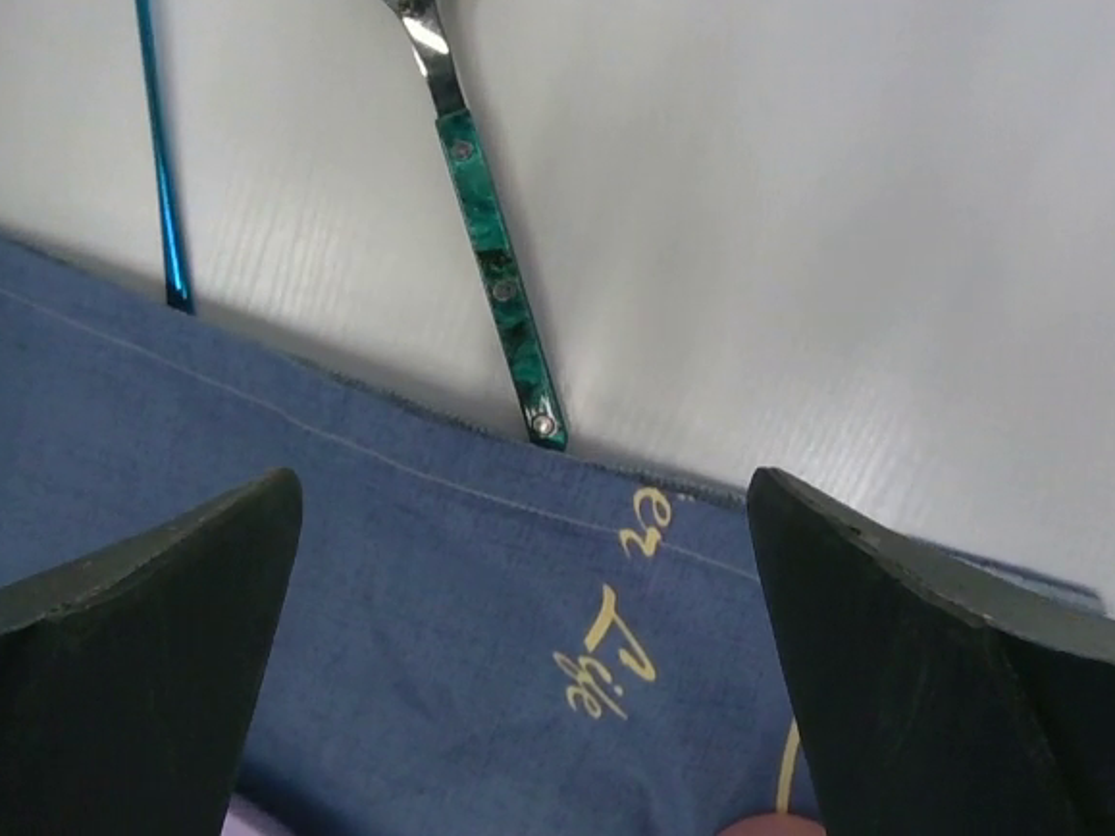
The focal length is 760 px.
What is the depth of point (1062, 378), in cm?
23.2
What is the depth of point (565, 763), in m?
0.27
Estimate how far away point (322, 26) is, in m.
0.25
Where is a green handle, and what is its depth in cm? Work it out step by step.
Position in the image: (457, 131)
Opposite edges: (452, 114), (552, 448)
Size in pixels = √((552 − 452)² + (448 − 114)²) = 349 px
True size ≈ 11.3 cm
Distance from the camera = focal length × true size / size in pixels = 760 × 11.3 / 349 = 24.6 cm
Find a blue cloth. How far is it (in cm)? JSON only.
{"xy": [466, 555], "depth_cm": 26.3}
